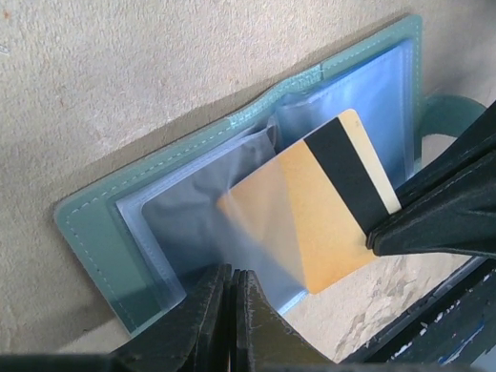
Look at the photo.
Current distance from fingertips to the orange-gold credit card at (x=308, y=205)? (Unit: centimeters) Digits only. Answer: 3.7
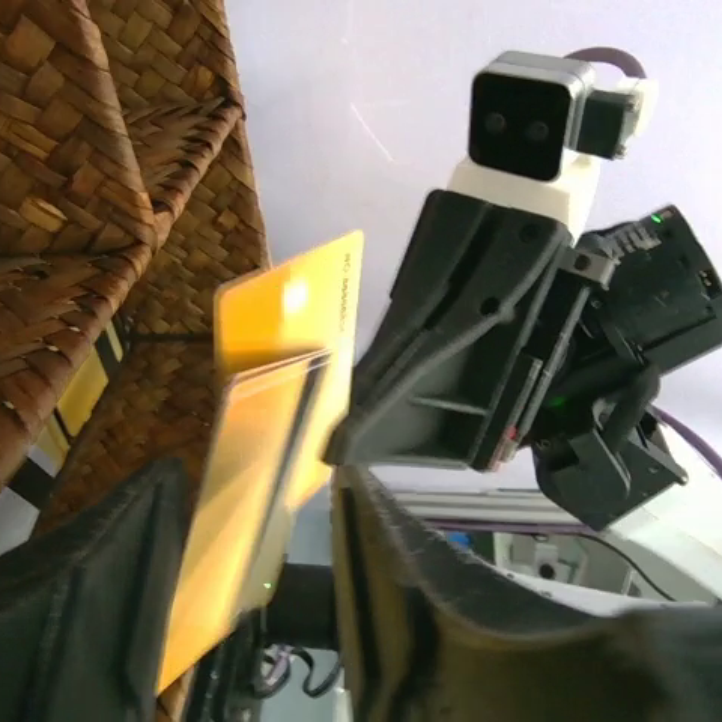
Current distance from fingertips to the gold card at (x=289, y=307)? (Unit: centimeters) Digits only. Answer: 4.0
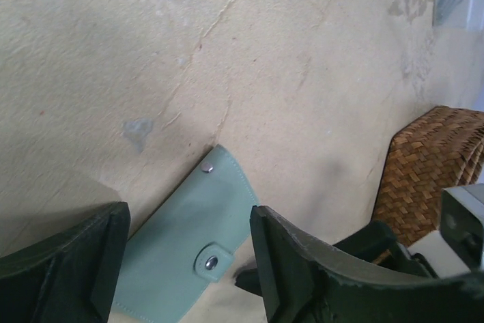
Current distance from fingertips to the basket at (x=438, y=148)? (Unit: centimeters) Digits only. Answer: 35.3
